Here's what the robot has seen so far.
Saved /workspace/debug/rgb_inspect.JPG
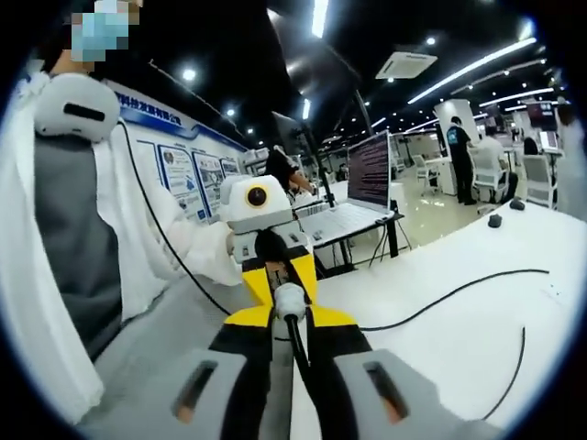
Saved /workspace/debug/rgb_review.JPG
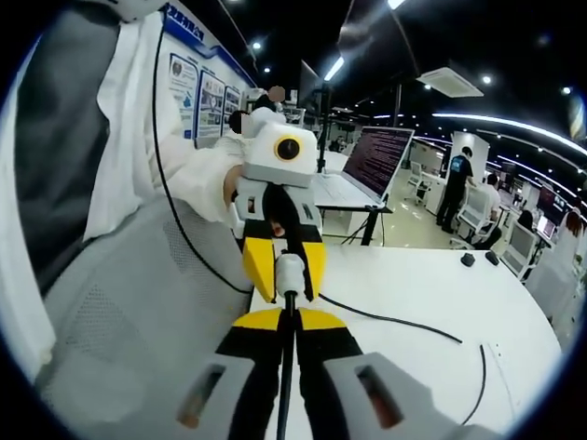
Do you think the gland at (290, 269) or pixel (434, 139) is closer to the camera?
gland at (290, 269)
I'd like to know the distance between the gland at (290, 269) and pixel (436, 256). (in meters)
0.70
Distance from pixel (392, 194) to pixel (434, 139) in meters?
2.69
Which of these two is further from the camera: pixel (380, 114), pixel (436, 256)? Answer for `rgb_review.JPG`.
pixel (380, 114)
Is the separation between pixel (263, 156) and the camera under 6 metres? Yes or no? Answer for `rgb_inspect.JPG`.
yes
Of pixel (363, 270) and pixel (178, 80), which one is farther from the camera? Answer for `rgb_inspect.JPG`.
pixel (178, 80)
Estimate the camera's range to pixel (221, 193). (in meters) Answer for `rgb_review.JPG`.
0.25
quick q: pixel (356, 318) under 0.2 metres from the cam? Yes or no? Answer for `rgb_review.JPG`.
no
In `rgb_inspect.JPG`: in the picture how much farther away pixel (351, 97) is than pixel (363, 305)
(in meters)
0.07
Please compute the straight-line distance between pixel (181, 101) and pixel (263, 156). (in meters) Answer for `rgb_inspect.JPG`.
2.24
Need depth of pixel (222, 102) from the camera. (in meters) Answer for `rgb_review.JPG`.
2.72
